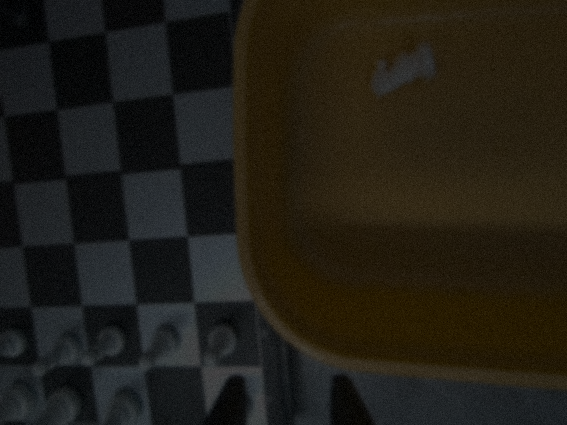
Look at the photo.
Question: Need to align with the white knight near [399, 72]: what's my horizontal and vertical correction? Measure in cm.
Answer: Move 5.9 cm to the right and 6.3 cm up.

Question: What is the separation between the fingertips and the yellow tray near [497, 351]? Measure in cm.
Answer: About 9.5 cm.

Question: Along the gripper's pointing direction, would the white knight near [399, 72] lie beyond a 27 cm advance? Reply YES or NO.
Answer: NO.

